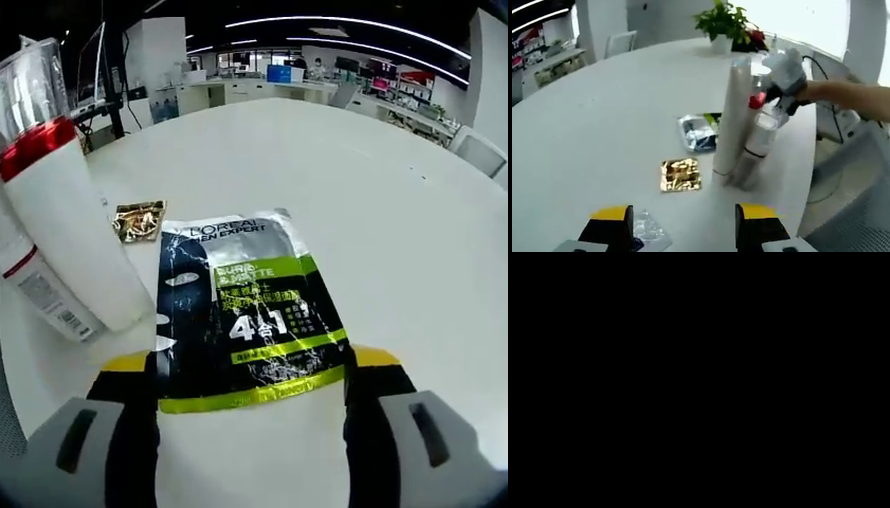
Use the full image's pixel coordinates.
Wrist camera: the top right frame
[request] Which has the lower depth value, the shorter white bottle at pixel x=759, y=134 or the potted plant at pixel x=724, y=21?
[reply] The shorter white bottle is closer to the camera.
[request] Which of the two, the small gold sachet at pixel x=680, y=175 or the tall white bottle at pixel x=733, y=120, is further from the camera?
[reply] The small gold sachet is further away.
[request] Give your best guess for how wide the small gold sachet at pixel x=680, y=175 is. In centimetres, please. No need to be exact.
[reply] Roughly 6 cm.
